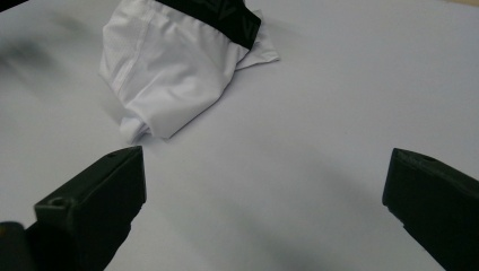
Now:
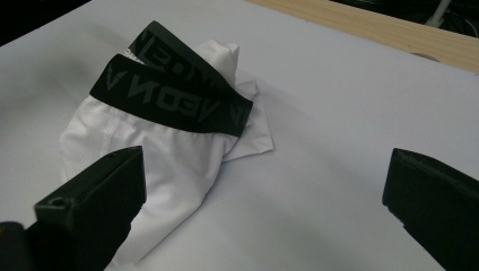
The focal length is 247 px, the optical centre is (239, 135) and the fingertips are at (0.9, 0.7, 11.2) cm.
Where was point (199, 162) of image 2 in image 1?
[219, 58]
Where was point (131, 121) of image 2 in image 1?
[165, 12]
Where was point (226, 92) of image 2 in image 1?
[240, 1]
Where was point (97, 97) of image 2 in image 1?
out of view
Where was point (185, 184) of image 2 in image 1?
[207, 76]
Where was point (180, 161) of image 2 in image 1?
[204, 51]
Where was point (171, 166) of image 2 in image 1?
[196, 58]
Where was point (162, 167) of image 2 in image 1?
[188, 58]
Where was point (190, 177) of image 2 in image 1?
[211, 70]
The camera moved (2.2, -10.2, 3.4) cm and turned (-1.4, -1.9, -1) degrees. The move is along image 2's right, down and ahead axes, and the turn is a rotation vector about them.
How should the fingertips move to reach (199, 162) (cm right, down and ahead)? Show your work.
Same point in image 1: (219, 58)
Lens distortion: small
Without the rotation = (219, 58) rotated by (1.4, 1.9, 1) degrees = (229, 51)
Disparity in y = 51 - 162 = -111 px
Pixels from centre = 51 - 135 = -84 px
Depth = (focal length · move down - pixels from centre · move ahead) / disparity = (247 · (-10.2) - (-84) · 3.4) / (-111) = (-2519.4 - (-285.6)) / (-111) = -2233.8 / (-111) = 20.1 cm
Right of the camera = (x - centre x) · depth / focal length = (199 - 239) · 20.1 / 247 = -3.3 cm
Down from the camera = (y - centre y) · depth / focal length = (162 - 135) · 20.1 / 247 = 2.2 cm
From the fingertips = (right, down, depth) - fingertips = (-3.3, 2.2, 20.1) - (0.9, 0.7, 11.2) = (-4.2, 1.5, 8.9) cm
Would closing now pinch that exact spot? no
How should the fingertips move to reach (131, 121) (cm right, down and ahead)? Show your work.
Same point in image 1: (165, 12)
Lens distortion: small
Without the rotation = (165, 12) rotated by (1.4, 1.9, 1) degrees = (175, 4)
Disparity in y = 4 - 121 = -117 px
Pixels from centre = 4 - 135 = -131 px
Depth = (focal length · move down - pixels from centre · move ahead) / disparity = (247 · (-10.2) - (-131) · 3.4) / (-117) = (-2519.4 - (-445.4)) / (-117) = -2074 / (-117) = 17.7 cm
Right of the camera = (x - centre x) · depth / focal length = (131 - 239) · 17.7 / 247 = -7.7 cm
Down from the camera = (y - centre y) · depth / focal length = (121 - 135) · 17.7 / 247 = -1.0 cm
From the fingertips = (right, down, depth) - fingertips = (-7.7, -1.0, 17.7) - (0.9, 0.7, 11.2) = (-8.6, -1.7, 6.5) cm
Would closing now pinch that exact spot? no
